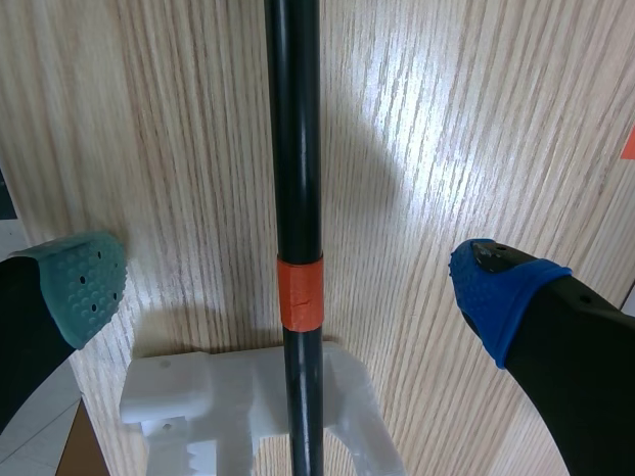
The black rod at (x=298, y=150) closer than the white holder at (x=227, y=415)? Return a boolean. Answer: true
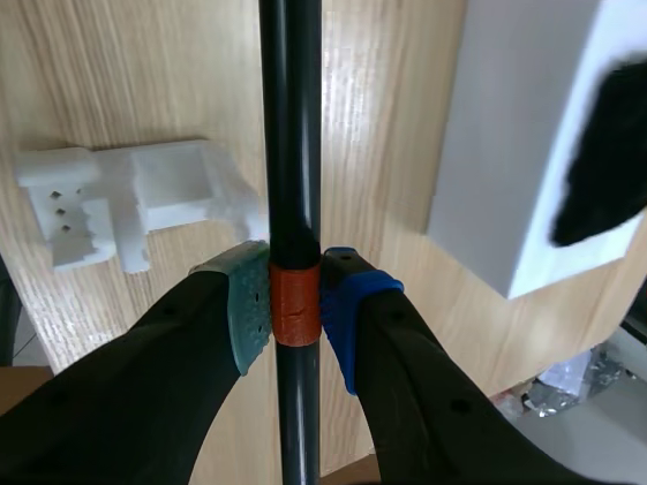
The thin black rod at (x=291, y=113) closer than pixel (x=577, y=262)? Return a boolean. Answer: true
